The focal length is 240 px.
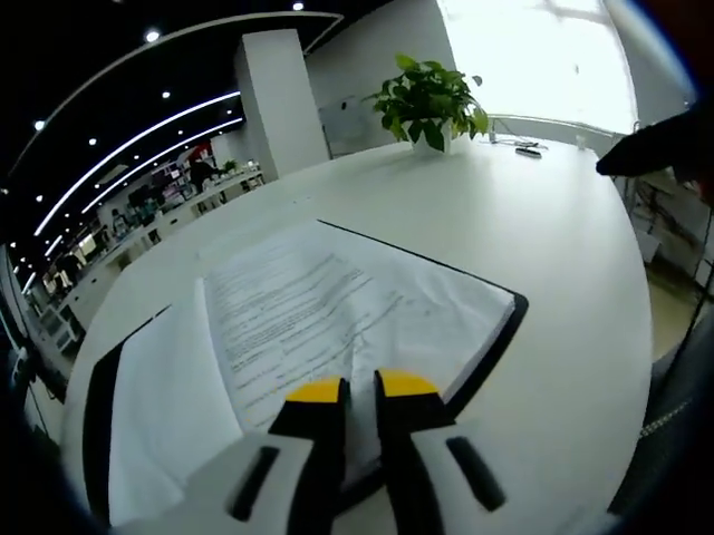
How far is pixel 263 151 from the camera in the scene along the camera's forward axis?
2466mm

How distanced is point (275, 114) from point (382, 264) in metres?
2.845

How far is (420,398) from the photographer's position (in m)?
0.078

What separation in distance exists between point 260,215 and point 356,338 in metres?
0.456

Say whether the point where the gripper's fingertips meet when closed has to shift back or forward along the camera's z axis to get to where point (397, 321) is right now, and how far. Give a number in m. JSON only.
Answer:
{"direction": "forward", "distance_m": 0.029}

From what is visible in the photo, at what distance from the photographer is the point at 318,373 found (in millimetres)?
125

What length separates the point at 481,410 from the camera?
0.094 meters

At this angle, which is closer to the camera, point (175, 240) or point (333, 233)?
point (333, 233)

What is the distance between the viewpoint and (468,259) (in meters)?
0.202

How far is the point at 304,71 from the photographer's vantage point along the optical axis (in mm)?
2116

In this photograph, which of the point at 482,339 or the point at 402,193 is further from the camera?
the point at 402,193

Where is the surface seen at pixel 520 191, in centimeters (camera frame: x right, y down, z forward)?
(27.7, -13.1, 32.0)

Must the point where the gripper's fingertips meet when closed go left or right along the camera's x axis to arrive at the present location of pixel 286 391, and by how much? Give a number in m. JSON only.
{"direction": "left", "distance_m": 0.046}

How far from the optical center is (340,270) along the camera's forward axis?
210mm

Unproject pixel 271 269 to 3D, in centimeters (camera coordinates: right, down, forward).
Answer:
(-9.6, 0.2, 24.5)

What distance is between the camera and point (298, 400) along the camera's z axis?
0.263ft

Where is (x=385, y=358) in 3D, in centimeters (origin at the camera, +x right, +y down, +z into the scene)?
(1.5, 5.1, 12.4)

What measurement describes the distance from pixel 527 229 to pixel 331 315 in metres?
0.237

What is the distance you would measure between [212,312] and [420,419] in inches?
8.55

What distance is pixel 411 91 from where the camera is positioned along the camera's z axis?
557mm

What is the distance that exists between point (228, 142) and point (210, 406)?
23.993 ft

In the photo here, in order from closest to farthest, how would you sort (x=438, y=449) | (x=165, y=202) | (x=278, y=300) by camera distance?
(x=438, y=449), (x=278, y=300), (x=165, y=202)

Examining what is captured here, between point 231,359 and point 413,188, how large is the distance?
39.0 centimetres

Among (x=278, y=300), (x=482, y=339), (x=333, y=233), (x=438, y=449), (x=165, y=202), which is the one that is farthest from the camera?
(x=165, y=202)

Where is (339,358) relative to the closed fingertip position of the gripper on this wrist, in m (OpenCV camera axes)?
(-0.015, -0.005, 0.016)

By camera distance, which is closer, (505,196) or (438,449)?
(438,449)

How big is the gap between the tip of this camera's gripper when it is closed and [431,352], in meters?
0.038
